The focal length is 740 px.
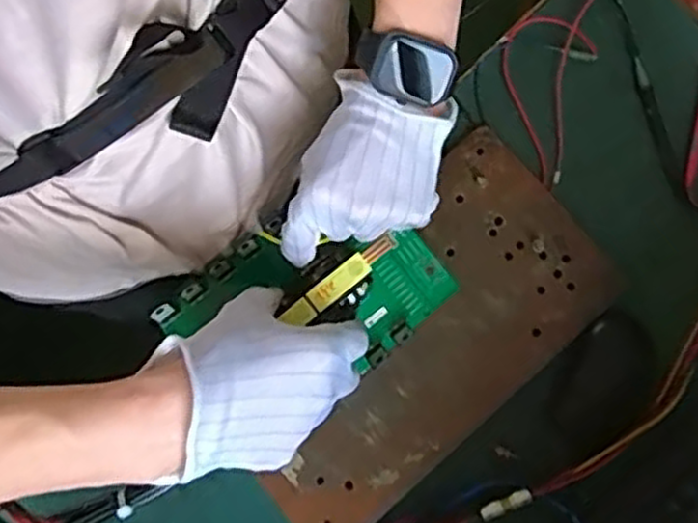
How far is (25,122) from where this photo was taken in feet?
1.304

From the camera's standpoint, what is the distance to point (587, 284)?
617mm

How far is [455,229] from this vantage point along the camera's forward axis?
0.631 m

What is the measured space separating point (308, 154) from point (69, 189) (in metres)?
0.138

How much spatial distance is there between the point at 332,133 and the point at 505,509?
0.338m

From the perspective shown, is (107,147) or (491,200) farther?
(491,200)

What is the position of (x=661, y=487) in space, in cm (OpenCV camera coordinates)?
(25.5, 18.2, 60.4)

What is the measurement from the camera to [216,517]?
0.650 m

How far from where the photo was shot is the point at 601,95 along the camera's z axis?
630 millimetres

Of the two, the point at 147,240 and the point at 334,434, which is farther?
the point at 334,434

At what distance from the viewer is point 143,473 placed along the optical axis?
1.303 feet

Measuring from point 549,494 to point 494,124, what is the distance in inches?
12.23

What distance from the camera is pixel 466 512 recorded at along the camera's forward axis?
631mm

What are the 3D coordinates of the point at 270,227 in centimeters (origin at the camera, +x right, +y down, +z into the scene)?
(-5.3, -2.6, 52.5)

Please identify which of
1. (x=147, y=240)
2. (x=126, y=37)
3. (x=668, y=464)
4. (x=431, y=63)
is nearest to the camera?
(x=126, y=37)

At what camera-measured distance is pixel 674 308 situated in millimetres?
604

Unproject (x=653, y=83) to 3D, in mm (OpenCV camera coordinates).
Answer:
(270, -157, 615)

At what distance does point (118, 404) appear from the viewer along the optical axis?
377mm

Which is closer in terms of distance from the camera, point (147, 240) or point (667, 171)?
point (147, 240)

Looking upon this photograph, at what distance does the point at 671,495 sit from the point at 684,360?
107 millimetres

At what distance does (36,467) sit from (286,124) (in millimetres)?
248

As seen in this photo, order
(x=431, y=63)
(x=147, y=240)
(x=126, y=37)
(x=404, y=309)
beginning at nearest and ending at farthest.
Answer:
(x=126, y=37), (x=431, y=63), (x=147, y=240), (x=404, y=309)

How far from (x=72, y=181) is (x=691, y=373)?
49.4 centimetres
